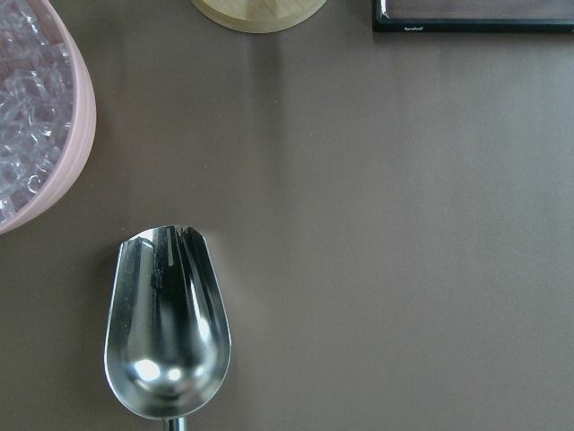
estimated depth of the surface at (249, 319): 35.3 cm
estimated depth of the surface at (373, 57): 35.9 cm
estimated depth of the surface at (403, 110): 35.8 cm
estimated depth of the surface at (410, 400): 35.1 cm
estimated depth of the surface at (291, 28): 35.9 cm
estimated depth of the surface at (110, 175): 35.6 cm
